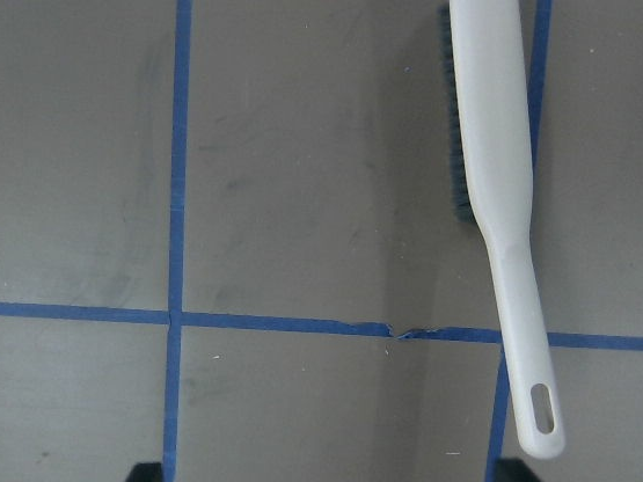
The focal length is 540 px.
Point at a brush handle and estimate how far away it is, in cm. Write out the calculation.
Position in the image: (535, 406)
Endpoints: (509, 245), (545, 457)
Size in pixels = √((545 - 509)² + (457 - 245)²) = 215 px
Actual size ≈ 12.2 cm
Depth = focal length · actual size / size in pixels = 540 · 12.2 / 215 = 30.6 cm
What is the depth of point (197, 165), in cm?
36.7
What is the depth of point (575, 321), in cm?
37.8
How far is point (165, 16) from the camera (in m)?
0.353
